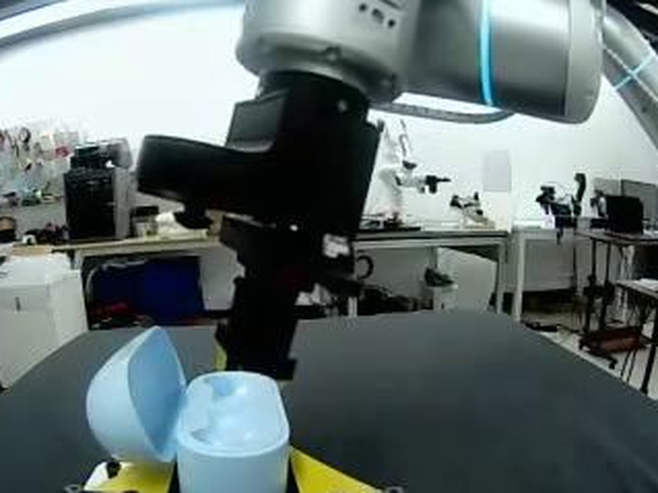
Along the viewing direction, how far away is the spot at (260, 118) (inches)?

8.2 in

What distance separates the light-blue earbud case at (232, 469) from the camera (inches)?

3.2 in

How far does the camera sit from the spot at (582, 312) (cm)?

325.2 cm

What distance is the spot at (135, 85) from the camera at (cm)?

284.0 cm

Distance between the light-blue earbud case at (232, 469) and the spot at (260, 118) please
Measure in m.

0.170 m

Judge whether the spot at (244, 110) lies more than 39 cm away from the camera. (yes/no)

no

